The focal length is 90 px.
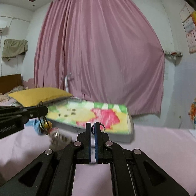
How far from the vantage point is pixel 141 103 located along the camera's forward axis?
4.170ft

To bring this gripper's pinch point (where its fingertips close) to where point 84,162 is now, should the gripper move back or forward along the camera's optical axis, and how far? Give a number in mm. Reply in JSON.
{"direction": "back", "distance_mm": 64}

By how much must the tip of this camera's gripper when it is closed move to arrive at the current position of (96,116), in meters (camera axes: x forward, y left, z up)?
(0.279, -0.001, -0.042)

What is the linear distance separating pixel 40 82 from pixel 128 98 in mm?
1777

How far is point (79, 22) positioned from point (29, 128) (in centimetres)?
172.8

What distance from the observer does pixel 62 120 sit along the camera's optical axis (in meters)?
0.34

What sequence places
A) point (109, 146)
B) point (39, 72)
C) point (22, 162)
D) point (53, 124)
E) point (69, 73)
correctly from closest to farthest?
point (109, 146) → point (22, 162) → point (53, 124) → point (69, 73) → point (39, 72)

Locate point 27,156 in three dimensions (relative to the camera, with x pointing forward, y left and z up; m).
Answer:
(0.141, 0.168, -0.142)

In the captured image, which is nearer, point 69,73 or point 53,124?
point 53,124

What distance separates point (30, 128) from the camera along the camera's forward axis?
0.825 feet

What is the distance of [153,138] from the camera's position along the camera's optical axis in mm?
265

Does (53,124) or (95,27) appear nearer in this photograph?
(53,124)

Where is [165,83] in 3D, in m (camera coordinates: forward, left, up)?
(1.139, -1.040, 0.232)

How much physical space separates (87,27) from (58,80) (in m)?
1.07

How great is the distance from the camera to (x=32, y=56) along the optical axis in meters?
1.68

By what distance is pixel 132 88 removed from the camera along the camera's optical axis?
4.143 feet

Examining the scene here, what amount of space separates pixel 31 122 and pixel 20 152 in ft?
0.47

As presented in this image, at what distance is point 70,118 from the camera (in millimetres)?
360

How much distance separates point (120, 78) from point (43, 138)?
1.22 m

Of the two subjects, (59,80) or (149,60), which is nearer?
(149,60)

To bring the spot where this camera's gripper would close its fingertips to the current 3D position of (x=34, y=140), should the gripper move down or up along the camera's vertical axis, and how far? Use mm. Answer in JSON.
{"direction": "down", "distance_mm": 83}

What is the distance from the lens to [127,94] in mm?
1305

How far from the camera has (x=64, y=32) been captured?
1256 millimetres

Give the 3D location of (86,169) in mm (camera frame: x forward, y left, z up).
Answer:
(152, 22, -152)

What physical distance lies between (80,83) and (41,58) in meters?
1.05

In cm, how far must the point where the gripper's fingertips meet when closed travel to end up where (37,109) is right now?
10.4

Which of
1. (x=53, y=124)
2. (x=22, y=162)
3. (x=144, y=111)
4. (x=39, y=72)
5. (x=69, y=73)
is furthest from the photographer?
(x=39, y=72)
